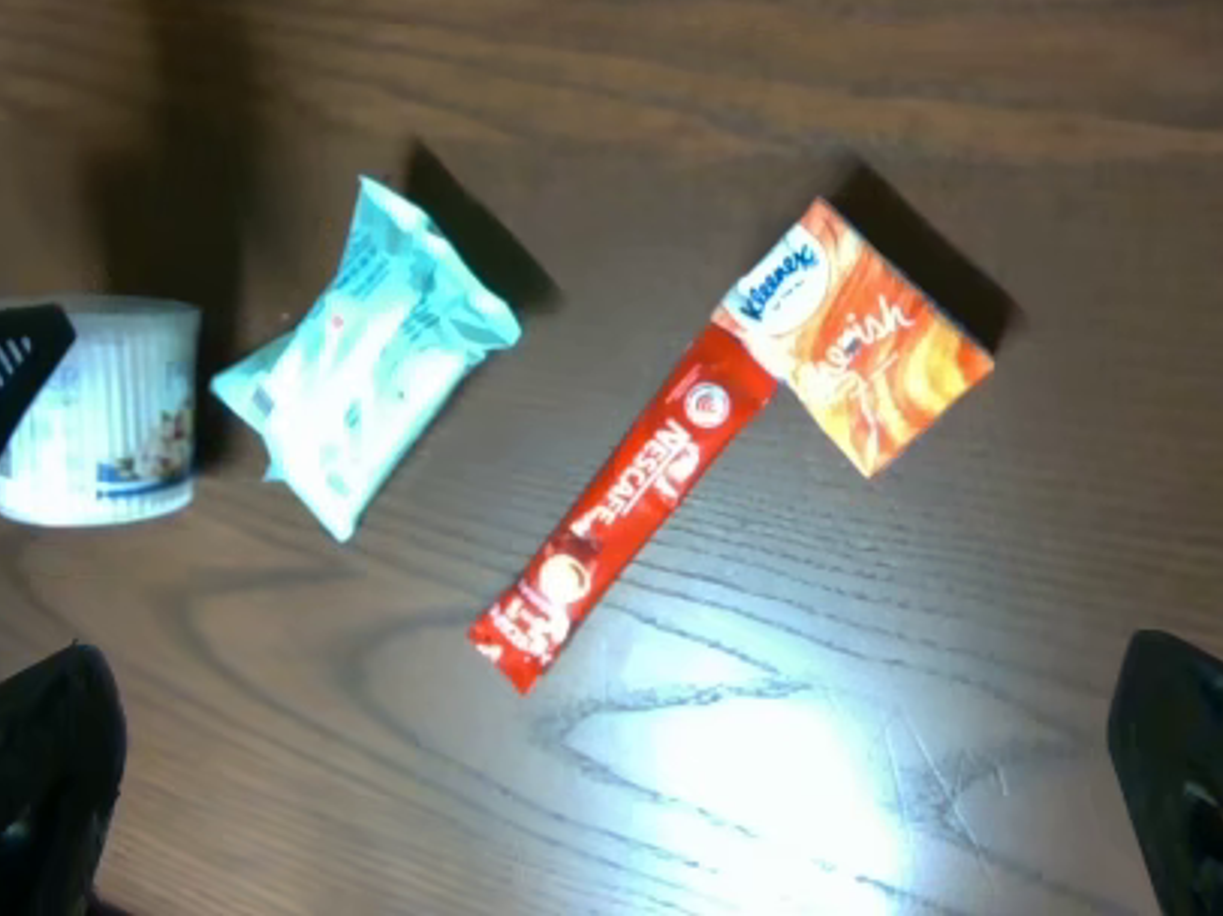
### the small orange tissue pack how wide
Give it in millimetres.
47

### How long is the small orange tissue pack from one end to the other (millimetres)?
69

